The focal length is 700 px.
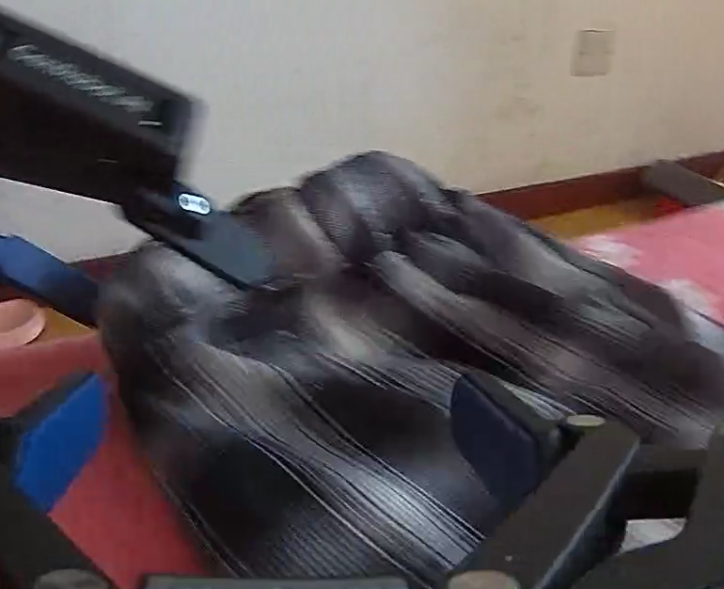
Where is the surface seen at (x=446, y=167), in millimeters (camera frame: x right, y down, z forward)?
(163, -241, 1314)

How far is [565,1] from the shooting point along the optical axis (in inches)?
48.42

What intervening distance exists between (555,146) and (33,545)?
1.46 m

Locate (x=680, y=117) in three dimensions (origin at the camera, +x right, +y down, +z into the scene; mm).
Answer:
(786, -420, 1545)

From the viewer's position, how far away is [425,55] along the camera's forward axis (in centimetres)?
116.1

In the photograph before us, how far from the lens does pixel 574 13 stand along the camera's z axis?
1.25 meters

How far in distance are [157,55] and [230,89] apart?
13.2cm

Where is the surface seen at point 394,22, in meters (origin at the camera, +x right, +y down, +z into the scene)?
(0.061, -0.449, 1.100)

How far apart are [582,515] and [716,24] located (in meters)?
1.73

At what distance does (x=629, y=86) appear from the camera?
1.42m

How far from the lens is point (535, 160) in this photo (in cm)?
140.8

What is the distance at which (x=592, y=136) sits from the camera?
1.45 metres

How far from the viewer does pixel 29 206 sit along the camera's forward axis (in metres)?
1.00

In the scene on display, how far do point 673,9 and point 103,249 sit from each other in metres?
1.28

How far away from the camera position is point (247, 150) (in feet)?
3.65

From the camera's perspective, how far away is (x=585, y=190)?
1493 mm
